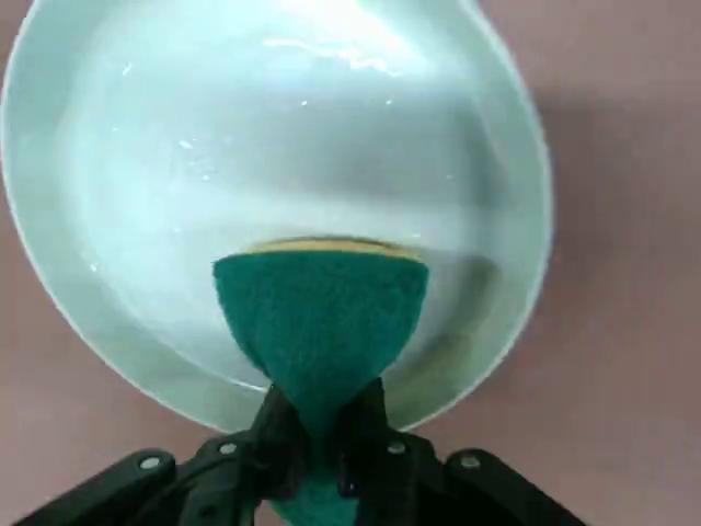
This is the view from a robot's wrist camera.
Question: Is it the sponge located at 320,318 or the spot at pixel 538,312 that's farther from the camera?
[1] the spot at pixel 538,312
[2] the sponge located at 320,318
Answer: 1

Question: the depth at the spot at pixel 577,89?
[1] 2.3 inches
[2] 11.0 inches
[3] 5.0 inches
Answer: 3

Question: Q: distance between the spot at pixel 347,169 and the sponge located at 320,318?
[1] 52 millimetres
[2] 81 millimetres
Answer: 1

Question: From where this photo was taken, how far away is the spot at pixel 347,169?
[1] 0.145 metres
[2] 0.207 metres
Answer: 1

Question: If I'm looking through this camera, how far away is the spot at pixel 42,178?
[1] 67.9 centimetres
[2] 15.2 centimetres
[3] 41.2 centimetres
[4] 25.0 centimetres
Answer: 2

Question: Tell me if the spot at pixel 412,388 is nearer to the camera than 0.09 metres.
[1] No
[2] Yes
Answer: 1

